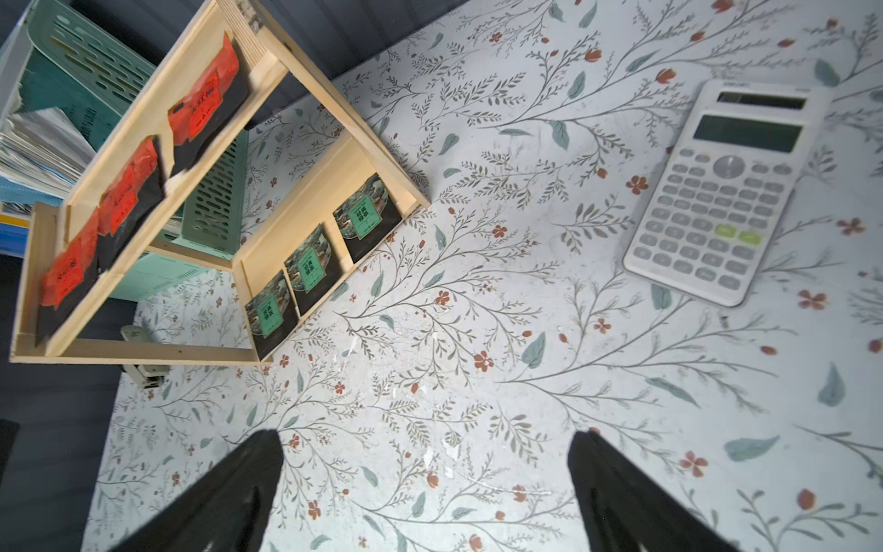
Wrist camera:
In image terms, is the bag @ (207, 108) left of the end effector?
Yes.
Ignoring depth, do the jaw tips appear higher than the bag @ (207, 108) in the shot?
No.
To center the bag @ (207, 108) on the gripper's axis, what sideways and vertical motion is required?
0.158 metres to the left and 0.086 metres up.
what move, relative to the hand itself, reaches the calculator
0.231 metres to the right, 0.029 metres up and 0.183 metres forward.
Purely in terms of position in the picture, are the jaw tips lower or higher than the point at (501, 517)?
Higher.
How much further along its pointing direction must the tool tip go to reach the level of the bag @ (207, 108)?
0.180 metres.
